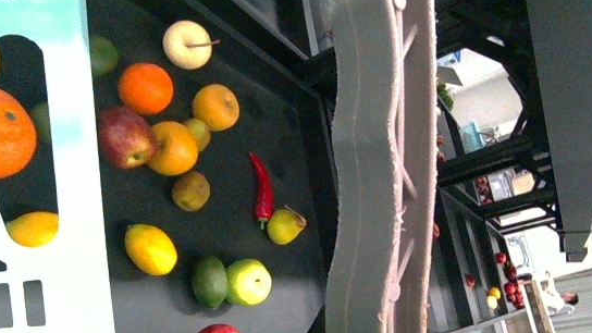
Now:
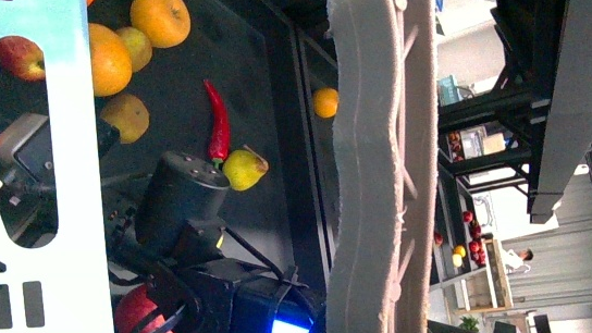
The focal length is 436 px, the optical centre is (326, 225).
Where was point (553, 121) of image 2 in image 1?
[558, 168]
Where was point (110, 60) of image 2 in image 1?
[182, 148]
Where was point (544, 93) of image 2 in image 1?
[542, 147]
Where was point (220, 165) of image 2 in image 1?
[265, 224]
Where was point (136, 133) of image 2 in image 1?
[200, 202]
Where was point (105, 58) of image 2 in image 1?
[179, 147]
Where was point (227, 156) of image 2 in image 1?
[271, 215]
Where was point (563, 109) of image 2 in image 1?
[562, 158]
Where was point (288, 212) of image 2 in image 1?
[325, 262]
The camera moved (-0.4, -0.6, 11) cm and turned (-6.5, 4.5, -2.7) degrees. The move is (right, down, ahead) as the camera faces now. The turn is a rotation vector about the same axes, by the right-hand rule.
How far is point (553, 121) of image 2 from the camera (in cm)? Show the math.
Same point in image 1: (558, 168)
Lens distortion: small
Corrected for the turn = (558, 168) rotated by (6.5, -4.5, 2.7) degrees = (523, 130)
Disparity in x = 523 - 553 = -30 px
Pixels from centre = 523 - 326 = 197 px
Depth = (focal length * move right - pixels from centre * move ahead) / disparity = (436 * (-0.4) - 197 * 11) / (-30) = (-174.4 - 2167) / (-30) = -2341.4 / (-30) = 78.0 cm
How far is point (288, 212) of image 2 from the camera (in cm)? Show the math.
Same point in image 1: (325, 262)
Lens distortion: small
Corrected for the turn = (325, 262) rotated by (6.5, -4.5, 2.7) degrees = (290, 212)
Disparity in x = 290 - 288 = 2 px, too small to triangulate
Estimated depth: about 95.1 cm
